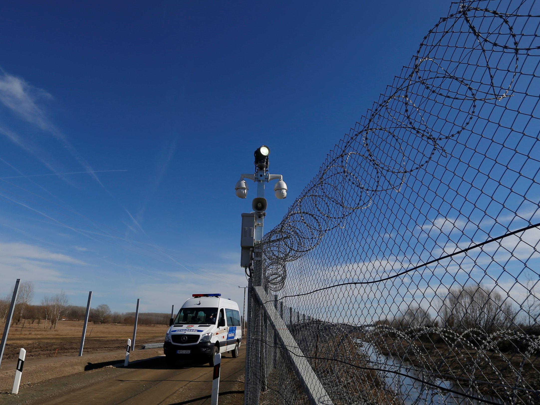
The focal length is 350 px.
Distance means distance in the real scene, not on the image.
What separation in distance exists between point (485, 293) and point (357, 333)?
1473 mm

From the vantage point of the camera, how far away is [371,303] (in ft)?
8.28

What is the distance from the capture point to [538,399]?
1.44 metres

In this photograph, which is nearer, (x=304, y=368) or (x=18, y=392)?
(x=304, y=368)

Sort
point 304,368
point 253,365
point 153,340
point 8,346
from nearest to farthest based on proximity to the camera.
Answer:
point 304,368, point 253,365, point 8,346, point 153,340

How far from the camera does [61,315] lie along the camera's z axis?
239ft

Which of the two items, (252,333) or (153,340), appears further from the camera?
(153,340)

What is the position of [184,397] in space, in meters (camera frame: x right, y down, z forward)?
(-1.76, 4.00, 7.14)

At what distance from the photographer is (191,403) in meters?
6.71

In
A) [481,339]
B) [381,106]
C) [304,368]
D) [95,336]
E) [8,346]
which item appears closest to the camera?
[481,339]

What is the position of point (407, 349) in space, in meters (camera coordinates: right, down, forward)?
(0.70, 0.75, 1.82)

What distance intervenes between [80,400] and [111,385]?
1.50 m

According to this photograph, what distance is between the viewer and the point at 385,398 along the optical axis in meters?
3.06

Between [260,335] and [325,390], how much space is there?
7.36 feet

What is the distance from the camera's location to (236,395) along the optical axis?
7528 mm

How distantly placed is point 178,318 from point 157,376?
157 inches

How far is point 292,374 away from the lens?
5.25m

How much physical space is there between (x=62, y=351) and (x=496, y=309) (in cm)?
2024

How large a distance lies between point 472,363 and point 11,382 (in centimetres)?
923

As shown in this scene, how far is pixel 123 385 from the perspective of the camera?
26.5 ft

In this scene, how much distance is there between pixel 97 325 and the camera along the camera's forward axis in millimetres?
72346

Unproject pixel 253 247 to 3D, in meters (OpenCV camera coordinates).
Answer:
(-0.29, 0.81, 6.30)

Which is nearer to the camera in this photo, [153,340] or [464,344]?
[464,344]
